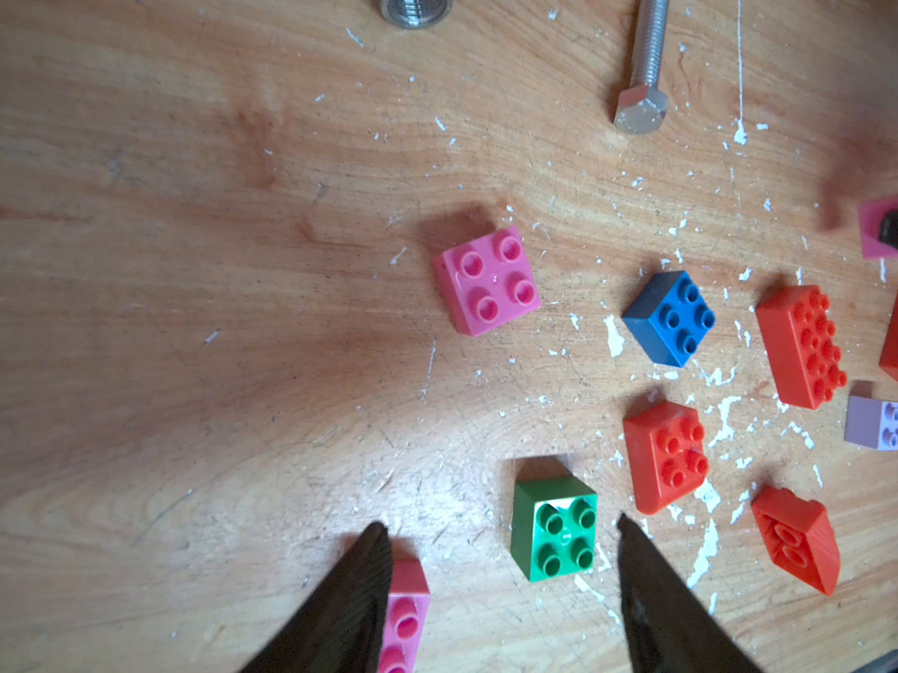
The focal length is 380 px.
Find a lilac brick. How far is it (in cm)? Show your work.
Position in the image: (877, 422)
Edges: (874, 449), (882, 401)
Size in the image = √((882 − 874)² + (449 − 401)²) = 49 px
True size ≈ 3.2 cm
Depth = focal length × true size ÷ size in the image = 380 × 3.2 ÷ 49 = 24.8 cm
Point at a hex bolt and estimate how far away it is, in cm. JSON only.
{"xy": [644, 77], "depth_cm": 17.3}
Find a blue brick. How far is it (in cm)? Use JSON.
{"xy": [669, 318], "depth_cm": 17.9}
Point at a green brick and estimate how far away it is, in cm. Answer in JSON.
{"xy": [554, 528], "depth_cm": 15.5}
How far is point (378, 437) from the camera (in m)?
0.15
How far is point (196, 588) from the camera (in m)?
0.12
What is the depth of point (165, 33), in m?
0.12
